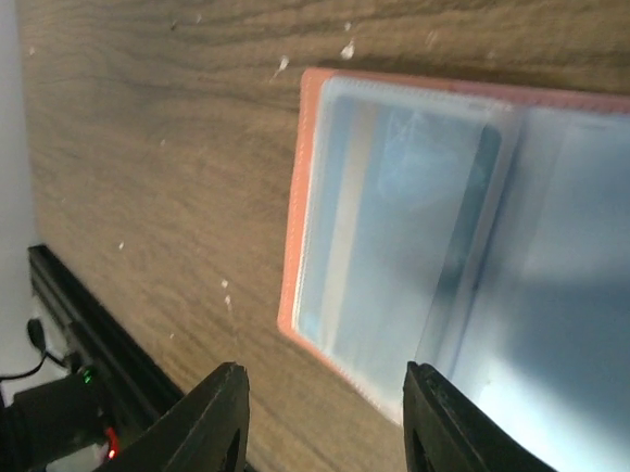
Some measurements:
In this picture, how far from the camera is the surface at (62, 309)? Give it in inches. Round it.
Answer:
19 inches
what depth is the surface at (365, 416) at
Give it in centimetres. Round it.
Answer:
16 centimetres
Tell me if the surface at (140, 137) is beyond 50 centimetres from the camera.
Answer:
No
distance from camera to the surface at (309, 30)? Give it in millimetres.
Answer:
151 millimetres
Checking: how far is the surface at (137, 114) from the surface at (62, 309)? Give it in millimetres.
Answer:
313 millimetres
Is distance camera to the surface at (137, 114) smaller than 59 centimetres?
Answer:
Yes
